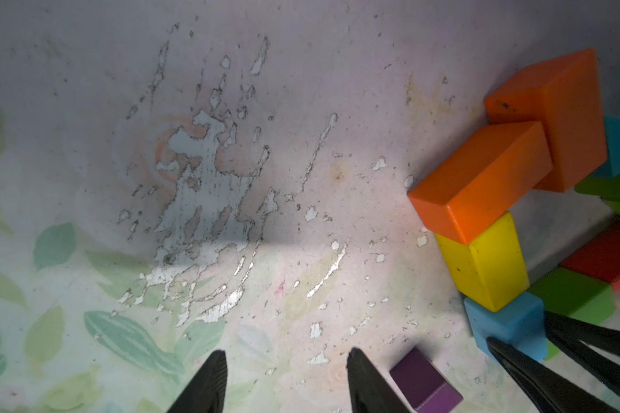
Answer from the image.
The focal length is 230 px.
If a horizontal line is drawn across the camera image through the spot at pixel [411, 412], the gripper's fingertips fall above it.
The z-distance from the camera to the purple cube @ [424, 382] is 0.159 meters.
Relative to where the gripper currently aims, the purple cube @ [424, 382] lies 0.094 meters right and 0.080 meters down.
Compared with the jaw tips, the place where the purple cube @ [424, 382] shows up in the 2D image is lower.
